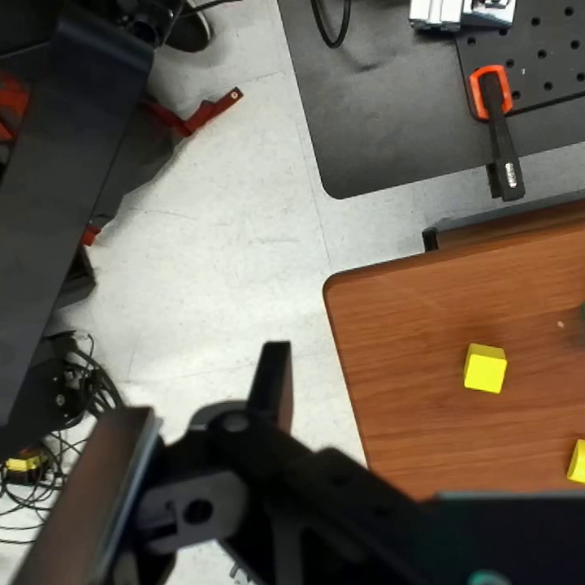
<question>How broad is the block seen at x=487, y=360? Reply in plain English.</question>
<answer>Just about 0.032 metres.</answer>
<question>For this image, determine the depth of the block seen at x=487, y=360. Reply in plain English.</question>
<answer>The depth is 0.491 metres.</answer>
